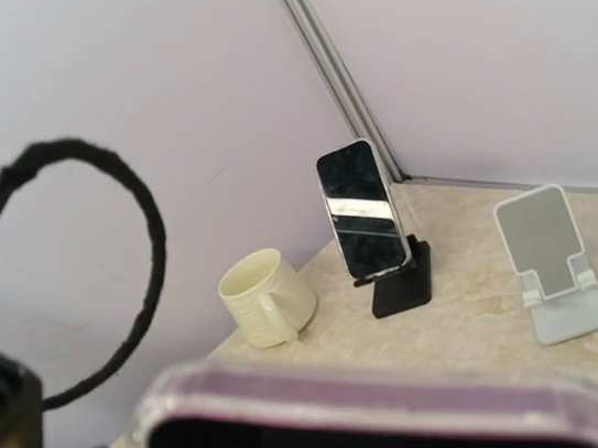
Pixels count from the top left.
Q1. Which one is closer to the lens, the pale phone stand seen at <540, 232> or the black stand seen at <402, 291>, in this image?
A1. The nearer one is the pale phone stand.

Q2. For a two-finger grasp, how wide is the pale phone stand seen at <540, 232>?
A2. roughly 59 millimetres

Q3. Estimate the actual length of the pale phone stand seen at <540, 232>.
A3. around 133 millimetres

